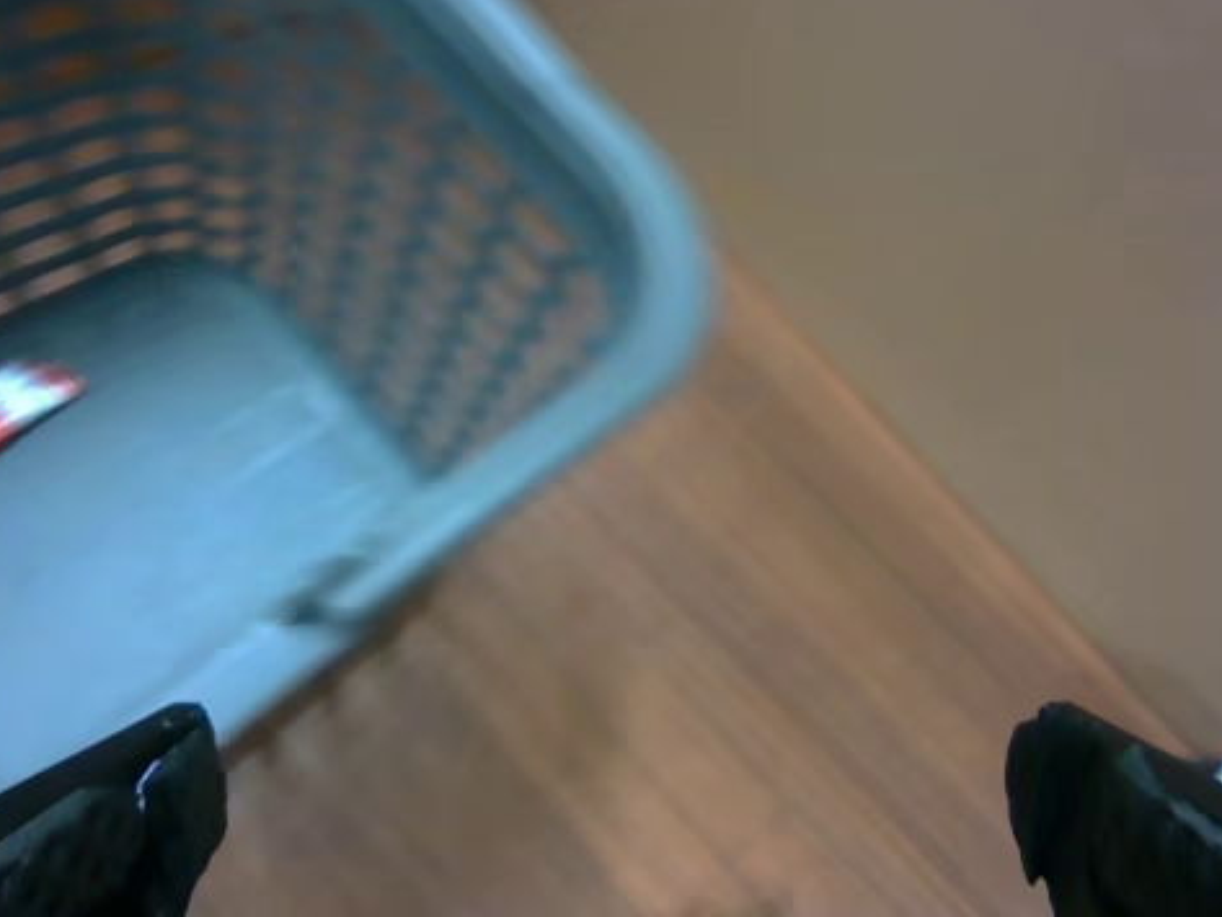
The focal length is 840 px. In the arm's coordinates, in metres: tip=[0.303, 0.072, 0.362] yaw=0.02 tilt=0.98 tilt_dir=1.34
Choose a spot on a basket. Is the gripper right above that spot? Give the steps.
Basket: pixel (293, 202)
Spot straight below the gripper: (353, 856)
Gap right in the image ≈ -0.081 m
Gap up in the image ≈ 0.275 m
Image right, in the arm's axes = (cos(yaw), sin(yaw)) = (cos(0.02), sin(0.02)) = (1.000, 0.020)
Image up, in the arm's axes = (-sin(yaw), cos(yaw)) = (-0.020, 1.000)
Move = gap right × image right + gap up × image up = -0.081 × (1.000, 0.020) + 0.275 × (-0.020, 1.000) = (-0.087, 0.273) m
New position = tip + move = (0.303, 0.072) + (-0.087, 0.273) = (0.216, 0.345) m
Length of the move = √((-0.087)² + 0.273²) = 0.287 m
Lined up (within 0.02 m)? 0.287 ≥ 0.02, so no
